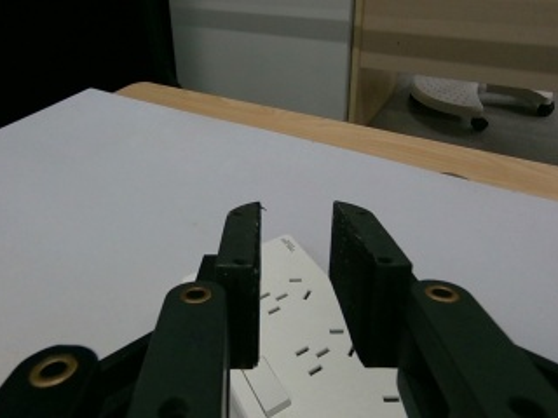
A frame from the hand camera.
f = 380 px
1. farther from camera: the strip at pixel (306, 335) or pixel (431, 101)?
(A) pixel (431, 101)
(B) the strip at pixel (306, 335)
A
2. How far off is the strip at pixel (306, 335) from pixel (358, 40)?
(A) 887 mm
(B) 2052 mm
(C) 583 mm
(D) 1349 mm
D
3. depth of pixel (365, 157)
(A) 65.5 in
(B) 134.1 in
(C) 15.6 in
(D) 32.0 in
C
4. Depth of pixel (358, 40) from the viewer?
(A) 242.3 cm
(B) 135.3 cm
B
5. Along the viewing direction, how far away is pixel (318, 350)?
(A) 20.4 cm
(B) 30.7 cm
A
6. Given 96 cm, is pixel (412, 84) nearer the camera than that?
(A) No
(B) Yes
A
